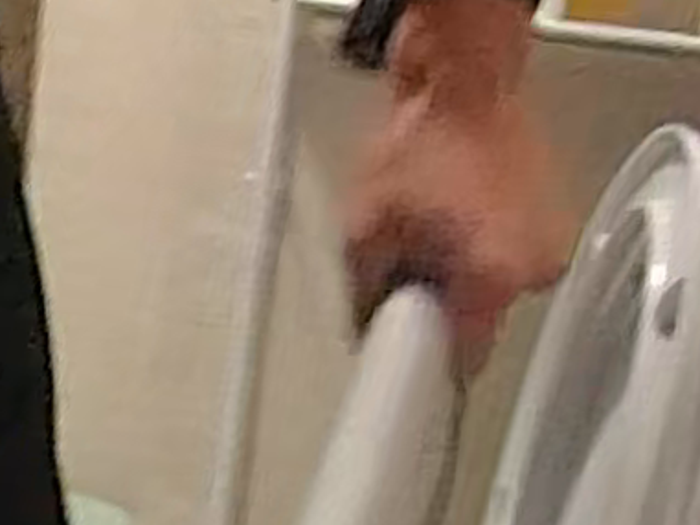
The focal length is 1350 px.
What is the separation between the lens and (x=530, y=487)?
3.557ft

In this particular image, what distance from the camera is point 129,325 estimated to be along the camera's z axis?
51.39 inches

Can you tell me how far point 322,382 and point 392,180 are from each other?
845mm

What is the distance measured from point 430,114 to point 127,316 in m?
0.83

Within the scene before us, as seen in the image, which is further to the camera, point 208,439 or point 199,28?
point 199,28

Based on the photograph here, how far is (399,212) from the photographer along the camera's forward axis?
53.5cm

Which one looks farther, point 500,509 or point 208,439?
point 208,439

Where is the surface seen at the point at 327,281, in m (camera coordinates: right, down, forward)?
(-0.023, 0.020, 1.400)

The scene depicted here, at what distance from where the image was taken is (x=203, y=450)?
123.9 cm

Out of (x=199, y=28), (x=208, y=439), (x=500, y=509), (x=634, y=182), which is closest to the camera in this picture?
(x=634, y=182)

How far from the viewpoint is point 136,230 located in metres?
1.33

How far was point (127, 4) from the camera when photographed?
1.38 m

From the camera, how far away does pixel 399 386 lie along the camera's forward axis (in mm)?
499

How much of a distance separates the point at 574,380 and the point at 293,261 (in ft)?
1.40

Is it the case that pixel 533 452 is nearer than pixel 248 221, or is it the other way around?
pixel 533 452

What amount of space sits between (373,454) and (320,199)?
0.96 metres

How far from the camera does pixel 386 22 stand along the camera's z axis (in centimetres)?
54.5

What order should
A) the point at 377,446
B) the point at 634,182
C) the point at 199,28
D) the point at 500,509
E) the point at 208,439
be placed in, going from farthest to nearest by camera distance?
the point at 199,28 > the point at 208,439 > the point at 500,509 > the point at 634,182 > the point at 377,446

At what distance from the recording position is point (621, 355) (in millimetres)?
1068

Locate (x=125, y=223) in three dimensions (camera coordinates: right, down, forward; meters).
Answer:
(-0.223, -0.039, 1.336)

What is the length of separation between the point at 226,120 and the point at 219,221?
0.11 m

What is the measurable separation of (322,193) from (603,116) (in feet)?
1.14

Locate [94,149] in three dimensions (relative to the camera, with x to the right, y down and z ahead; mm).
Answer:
(-260, -115, 1367)
